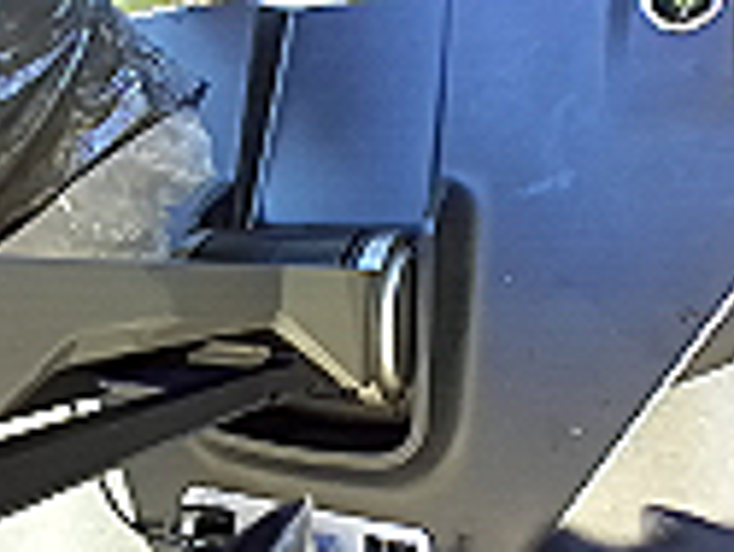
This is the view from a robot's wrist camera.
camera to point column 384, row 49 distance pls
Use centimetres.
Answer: 47.6 cm
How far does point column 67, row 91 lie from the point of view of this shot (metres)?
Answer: 0.277 m
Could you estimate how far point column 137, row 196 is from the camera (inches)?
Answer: 13.6 in
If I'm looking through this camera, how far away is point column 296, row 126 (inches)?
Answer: 20.3 in
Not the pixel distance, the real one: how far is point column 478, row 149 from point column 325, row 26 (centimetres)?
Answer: 21.4 cm
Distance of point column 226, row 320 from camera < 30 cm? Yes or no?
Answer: Yes
